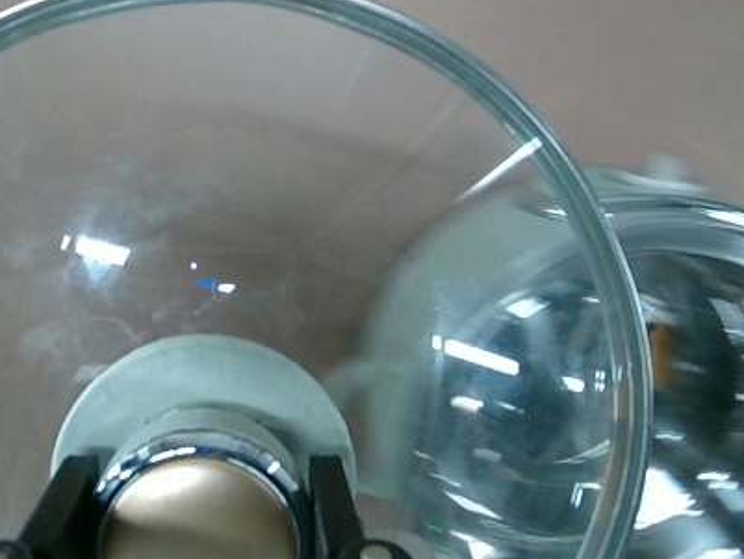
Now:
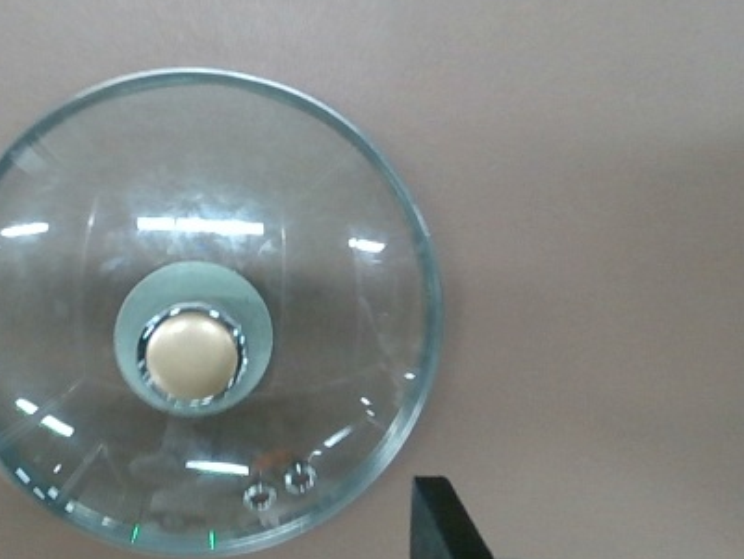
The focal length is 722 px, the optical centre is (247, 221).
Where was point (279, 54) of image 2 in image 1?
out of view
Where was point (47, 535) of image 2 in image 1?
out of view
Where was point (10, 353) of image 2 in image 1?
out of view
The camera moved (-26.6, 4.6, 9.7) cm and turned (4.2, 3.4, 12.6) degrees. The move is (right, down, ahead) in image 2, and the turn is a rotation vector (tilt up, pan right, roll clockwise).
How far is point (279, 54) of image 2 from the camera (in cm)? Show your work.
Match in image 1: out of view, so can't triangulate
Depth by eye ≈ 33.6 cm
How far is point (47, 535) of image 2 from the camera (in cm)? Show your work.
Match in image 1: out of view, so can't triangulate
Depth by eye ≈ 36.1 cm
